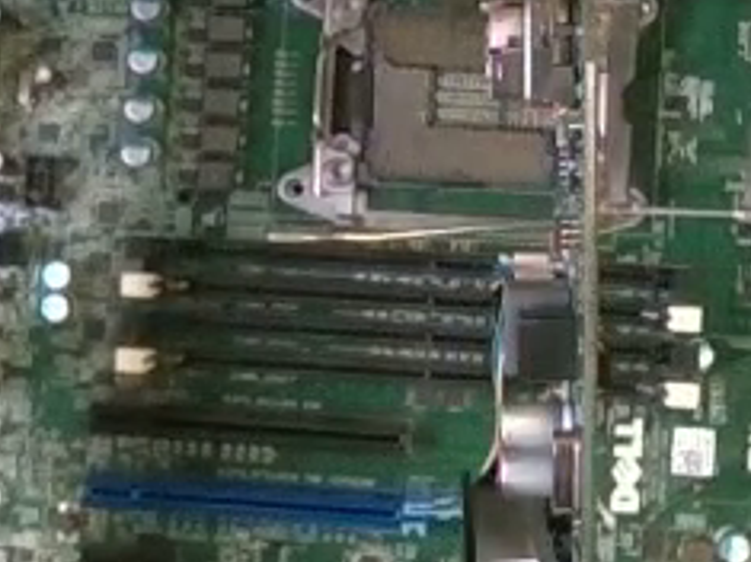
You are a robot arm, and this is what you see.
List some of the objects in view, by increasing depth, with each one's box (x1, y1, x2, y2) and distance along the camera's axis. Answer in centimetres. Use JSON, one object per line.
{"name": "black memory slot", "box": [141, 329, 489, 383], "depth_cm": 35.2}
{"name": "blue expansion slot", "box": [83, 469, 460, 533], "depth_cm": 35.3}
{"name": "black memory slot", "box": [131, 294, 492, 342], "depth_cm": 35.4}
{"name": "black memory slot", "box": [147, 243, 499, 303], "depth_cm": 35.5}
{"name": "black memory slot", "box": [89, 402, 412, 453], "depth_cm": 35.6}

